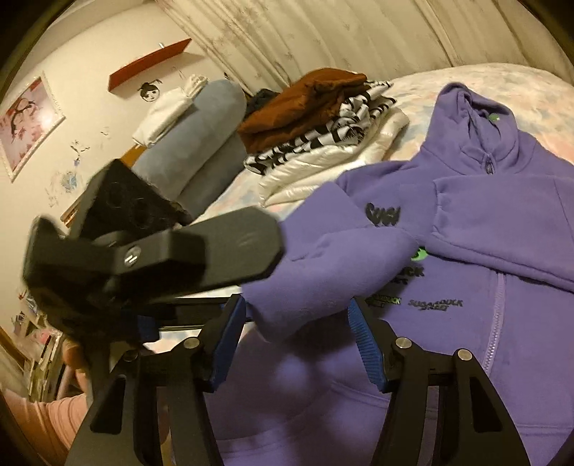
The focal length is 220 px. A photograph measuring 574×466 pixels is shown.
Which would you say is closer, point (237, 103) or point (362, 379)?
point (362, 379)

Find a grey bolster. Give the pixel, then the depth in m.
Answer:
[208,125], 0.778 m

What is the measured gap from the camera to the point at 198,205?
0.86 metres

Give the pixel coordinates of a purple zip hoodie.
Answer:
(502, 322)

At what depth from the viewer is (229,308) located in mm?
102

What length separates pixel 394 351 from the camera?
0.07m

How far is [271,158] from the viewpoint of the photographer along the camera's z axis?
0.45 meters

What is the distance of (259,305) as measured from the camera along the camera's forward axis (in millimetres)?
143

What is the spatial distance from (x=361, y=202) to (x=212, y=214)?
1.820 ft

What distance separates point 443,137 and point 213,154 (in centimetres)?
86.8

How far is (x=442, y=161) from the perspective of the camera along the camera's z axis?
0.887 feet

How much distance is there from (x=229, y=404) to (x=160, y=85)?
6.328 feet

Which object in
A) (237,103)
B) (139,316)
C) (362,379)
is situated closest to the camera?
(139,316)

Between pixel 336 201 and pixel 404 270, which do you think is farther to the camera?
pixel 336 201

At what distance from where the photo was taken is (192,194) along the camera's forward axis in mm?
840

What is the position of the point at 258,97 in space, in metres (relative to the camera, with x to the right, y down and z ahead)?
(-0.259, -1.022, 1.271)

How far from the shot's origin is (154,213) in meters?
0.14

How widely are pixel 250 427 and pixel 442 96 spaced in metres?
0.65

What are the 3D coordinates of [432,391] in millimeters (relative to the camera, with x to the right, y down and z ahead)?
(98, 105, 113)
